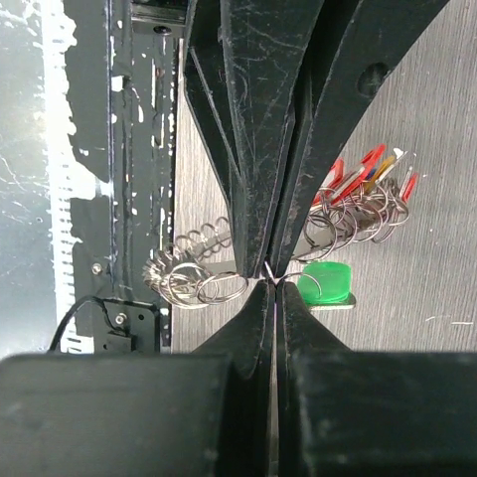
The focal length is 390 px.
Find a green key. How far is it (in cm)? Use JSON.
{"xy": [332, 275], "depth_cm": 15.5}
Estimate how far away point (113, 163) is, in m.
0.361
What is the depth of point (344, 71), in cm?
9.3
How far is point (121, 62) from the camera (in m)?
0.338
